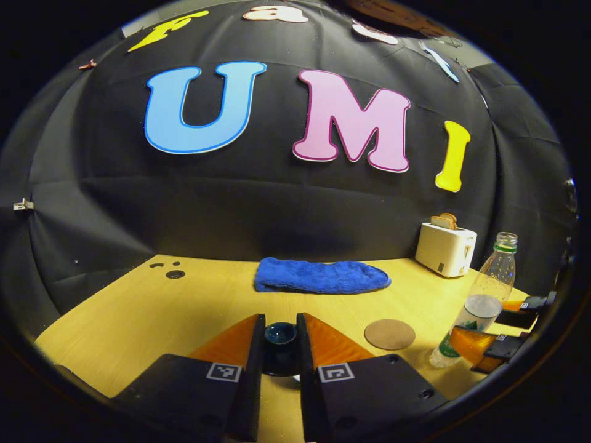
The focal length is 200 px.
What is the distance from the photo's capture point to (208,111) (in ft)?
0.873

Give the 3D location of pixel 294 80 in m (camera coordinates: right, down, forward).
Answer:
(0.008, -0.311, 0.284)

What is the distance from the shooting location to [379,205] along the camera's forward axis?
40.6 centimetres

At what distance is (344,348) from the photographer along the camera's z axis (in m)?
0.083

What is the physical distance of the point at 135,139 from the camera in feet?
0.873

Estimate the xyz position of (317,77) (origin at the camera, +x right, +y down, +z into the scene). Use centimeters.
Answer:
(5.3, -31.2, 27.6)

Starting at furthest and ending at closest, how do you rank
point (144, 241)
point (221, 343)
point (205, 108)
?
point (144, 241) → point (205, 108) → point (221, 343)

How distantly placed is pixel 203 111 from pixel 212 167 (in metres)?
0.124

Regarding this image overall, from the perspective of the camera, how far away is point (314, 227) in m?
0.399

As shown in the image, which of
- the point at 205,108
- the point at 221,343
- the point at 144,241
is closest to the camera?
the point at 221,343

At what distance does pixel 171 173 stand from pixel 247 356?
37.2 centimetres

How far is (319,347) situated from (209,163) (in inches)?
13.91

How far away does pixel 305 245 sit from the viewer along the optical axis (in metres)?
0.412

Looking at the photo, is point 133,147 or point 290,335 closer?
point 290,335

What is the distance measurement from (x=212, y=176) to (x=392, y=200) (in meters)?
0.386

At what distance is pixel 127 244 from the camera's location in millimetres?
350

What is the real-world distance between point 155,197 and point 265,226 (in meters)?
0.246

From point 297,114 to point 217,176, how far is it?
0.657 ft

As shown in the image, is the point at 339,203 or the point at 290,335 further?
the point at 339,203

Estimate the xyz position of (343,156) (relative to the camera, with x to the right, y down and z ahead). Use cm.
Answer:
(9.5, -14.2, 35.2)

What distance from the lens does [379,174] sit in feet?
1.240

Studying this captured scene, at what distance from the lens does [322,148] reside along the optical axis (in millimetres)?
338
